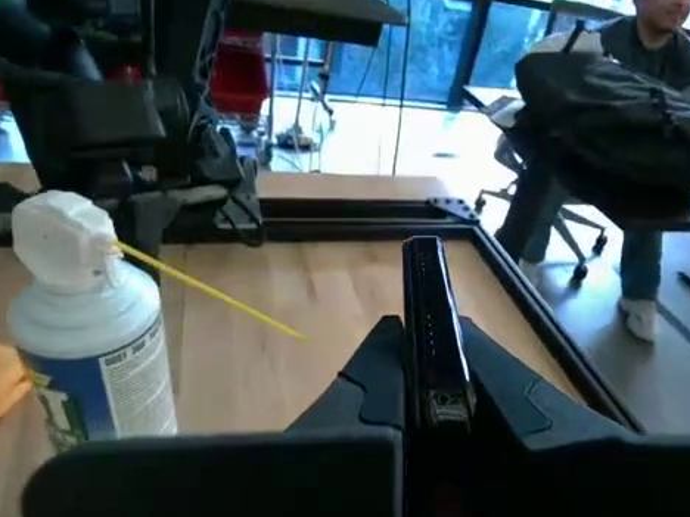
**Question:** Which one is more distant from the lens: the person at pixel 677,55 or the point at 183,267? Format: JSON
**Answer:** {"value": "person at pixel 677,55"}

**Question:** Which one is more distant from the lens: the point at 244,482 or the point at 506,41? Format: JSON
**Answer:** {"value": "point at 506,41"}

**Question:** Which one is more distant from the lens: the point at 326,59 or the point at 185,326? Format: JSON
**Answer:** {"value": "point at 326,59"}

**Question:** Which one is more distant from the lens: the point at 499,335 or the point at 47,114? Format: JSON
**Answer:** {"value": "point at 499,335"}

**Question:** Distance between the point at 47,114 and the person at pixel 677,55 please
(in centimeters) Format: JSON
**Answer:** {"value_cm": 147.2}

